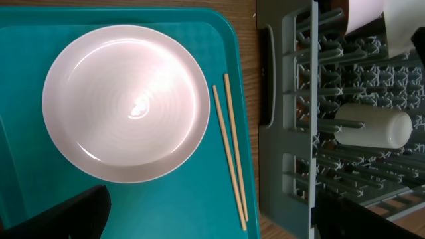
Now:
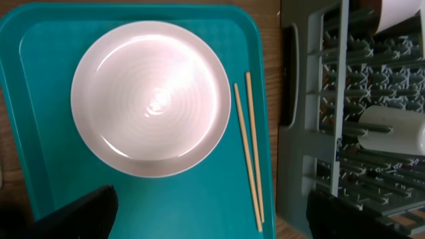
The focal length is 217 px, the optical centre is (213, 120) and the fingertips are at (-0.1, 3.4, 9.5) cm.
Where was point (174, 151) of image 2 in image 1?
[156, 155]
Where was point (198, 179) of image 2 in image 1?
[181, 181]
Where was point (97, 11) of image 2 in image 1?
[67, 15]
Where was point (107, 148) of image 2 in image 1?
[85, 156]
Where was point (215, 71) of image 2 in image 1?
[193, 73]
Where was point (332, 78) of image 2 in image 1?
[308, 77]
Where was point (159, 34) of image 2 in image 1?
[134, 38]
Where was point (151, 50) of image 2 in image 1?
[127, 54]
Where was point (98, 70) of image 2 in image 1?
[71, 76]
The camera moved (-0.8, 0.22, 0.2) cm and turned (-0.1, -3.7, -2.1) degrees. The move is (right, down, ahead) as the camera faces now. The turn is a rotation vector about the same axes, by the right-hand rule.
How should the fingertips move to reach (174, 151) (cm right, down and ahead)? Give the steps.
Same point in image 1: (156, 155)
Lens distortion: small
Corrected for the turn = (156, 155) rotated by (0.1, 3.7, 2.1) degrees = (170, 152)
Parallax in x = 170 - 174 = -4 px, too small to triangulate
Estimated depth ≈ 28.2 cm
Right of the camera = (x - centre x) × depth / focal length = (174 - 213) × 28.2 / 217 = -5.1 cm
Down from the camera = (y - centre y) × depth / focal length = (151 - 120) × 28.2 / 217 = 4.0 cm
Offset = (right, down, depth) - fingertips = (-5.1, 4.0, 28.2) - (-0.1, 3.4, 9.5) = (-5.0, 0.6, 18.7) cm
Between the fingers? no
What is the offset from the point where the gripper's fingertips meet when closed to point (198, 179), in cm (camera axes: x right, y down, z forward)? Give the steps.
Same point in image 1: (181, 181)
Lens distortion: small
Corrected for the turn = (181, 181) rotated by (0.1, 3.7, 2.1) degrees = (193, 179)
Parallax in x = 193 - 198 = -5 px, too small to triangulate
Estimated depth ≈ 30.5 cm
Right of the camera = (x - centre x) × depth / focal length = (198 - 213) × 30.5 / 217 = -2.1 cm
Down from the camera = (y - centre y) × depth / focal length = (179 - 120) × 30.5 / 217 = 8.3 cm
Offset = (right, down, depth) - fingertips = (-2.1, 8.3, 30.5) - (-0.1, 3.4, 9.5) = (-2.0, 4.9, 21.0) cm
Between the fingers? no
